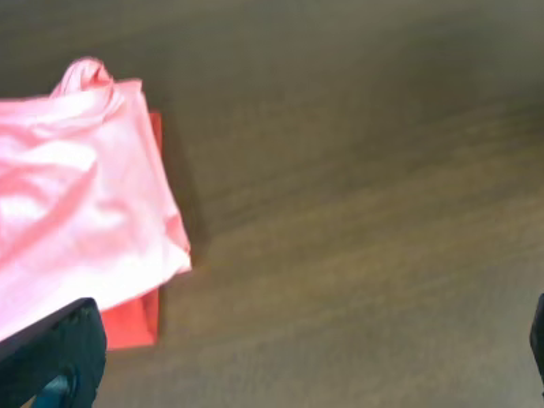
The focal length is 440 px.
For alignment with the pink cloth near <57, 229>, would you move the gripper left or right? left
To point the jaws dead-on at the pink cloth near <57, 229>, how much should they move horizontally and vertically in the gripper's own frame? 19.8 cm to the left, 11.8 cm down.
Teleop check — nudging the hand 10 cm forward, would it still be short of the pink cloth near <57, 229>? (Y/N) Y.
